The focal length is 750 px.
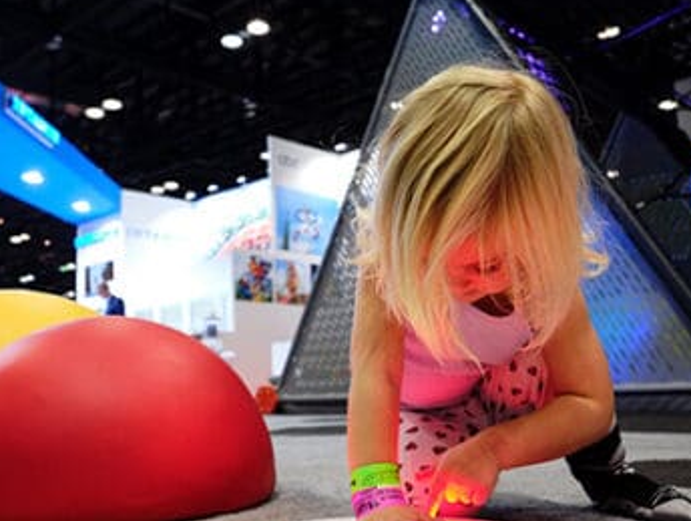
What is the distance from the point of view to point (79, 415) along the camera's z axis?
4.25 feet

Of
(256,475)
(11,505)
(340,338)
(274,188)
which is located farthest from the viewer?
(274,188)

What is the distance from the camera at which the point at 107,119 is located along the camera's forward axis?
41.6 feet

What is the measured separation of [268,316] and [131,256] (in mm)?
2227

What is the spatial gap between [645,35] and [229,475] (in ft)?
18.1

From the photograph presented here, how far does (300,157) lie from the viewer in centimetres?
768

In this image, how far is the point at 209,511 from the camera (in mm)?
1399

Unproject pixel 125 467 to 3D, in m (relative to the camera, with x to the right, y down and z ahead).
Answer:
(-0.38, 0.36, 1.29)

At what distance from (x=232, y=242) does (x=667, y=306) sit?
5.96 meters

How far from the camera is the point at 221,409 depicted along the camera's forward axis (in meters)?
1.47

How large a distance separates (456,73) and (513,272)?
12.0 inches

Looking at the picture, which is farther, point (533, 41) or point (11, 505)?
point (533, 41)

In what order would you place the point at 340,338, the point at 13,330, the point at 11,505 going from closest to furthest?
the point at 11,505
the point at 13,330
the point at 340,338

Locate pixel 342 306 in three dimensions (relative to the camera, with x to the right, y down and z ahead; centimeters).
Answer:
(-1, 21, 337)

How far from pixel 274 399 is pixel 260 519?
227 cm

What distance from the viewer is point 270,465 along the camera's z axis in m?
1.58

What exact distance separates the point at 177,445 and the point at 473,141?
78cm

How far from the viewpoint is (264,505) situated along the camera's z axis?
60.2 inches

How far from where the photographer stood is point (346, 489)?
1.70 m

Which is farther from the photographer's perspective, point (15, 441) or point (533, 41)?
point (533, 41)

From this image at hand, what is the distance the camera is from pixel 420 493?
1223 millimetres

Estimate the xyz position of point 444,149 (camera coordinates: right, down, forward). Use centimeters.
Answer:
(13, -14, 97)

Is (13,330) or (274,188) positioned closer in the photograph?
(13,330)
